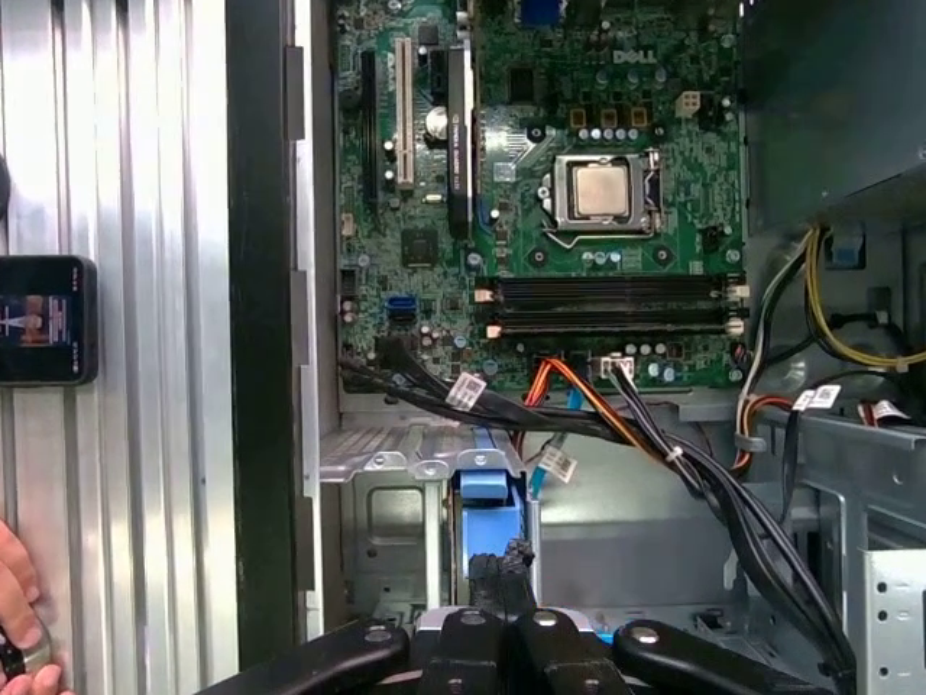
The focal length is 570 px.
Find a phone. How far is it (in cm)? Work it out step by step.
Pixel: (45, 319)
Edges: (49, 255), (49, 384)
Size in the image = 384 − 255 = 129 px
Actual size ≈ 7.9 cm
Depth = focal length × actual size ÷ size in the image = 570 × 7.9 ÷ 129 = 34.9 cm
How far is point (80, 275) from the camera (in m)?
0.346
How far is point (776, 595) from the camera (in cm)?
24.2
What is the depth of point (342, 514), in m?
0.357
